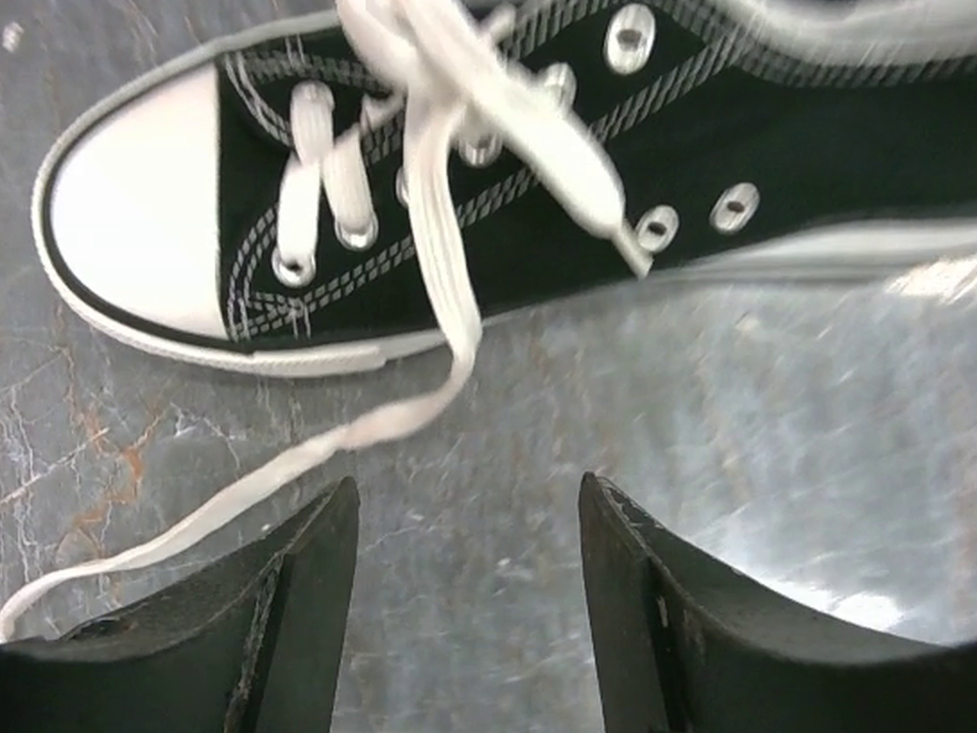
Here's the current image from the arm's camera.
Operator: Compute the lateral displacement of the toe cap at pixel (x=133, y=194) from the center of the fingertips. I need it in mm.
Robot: left by 79
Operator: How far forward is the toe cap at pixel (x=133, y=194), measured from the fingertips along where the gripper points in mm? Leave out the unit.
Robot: 63
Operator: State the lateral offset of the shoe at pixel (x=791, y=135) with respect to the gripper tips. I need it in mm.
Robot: right by 67
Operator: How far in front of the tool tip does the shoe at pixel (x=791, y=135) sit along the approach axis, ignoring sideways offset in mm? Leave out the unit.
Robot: 55
